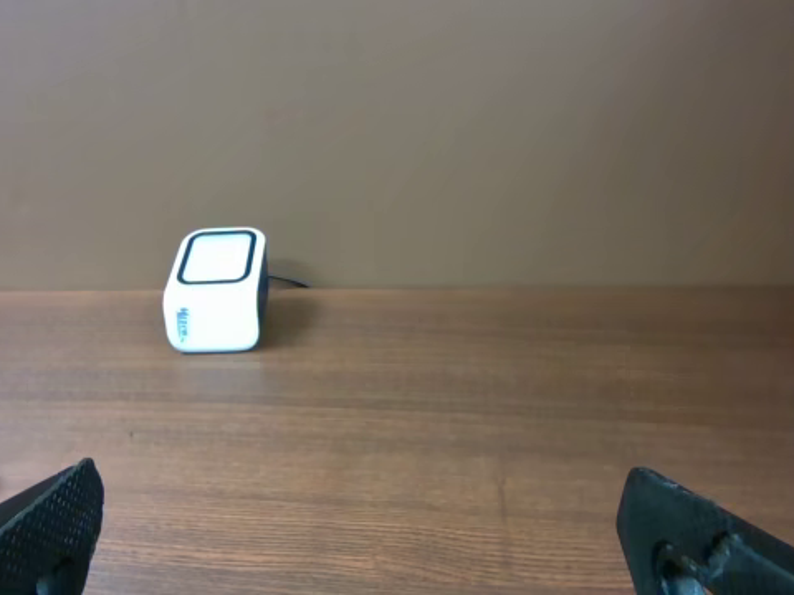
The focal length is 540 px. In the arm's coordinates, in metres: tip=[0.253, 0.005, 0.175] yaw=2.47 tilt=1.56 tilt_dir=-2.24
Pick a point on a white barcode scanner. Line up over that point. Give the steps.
White barcode scanner: at (217, 281)
Going straight down, the gripper lands: below the image
Gap right in the image ≈ -0.146 m
Gap up in the image ≈ 0.400 m
Image right, in the arm's axes = (cos(yaw), sin(yaw)) = (cos(2.47), sin(2.47)) = (-0.783, 0.622)
Image up, in the arm's axes = (-sin(yaw), cos(yaw)) = (-0.622, -0.783)
Move = gap right · image right + gap up · image up = -0.146 · (-0.783, 0.622) + 0.400 · (-0.622, -0.783) = (-0.134, -0.404) m
Goal = tip + move = (0.253, 0.005) + (-0.134, -0.404) = (0.119, -0.399) m
Length of the move = √((-0.134)² + (-0.404)²) = 0.426 m
Lined up before moving (within 0.02 m)? 0.426 ≥ 0.02, so no
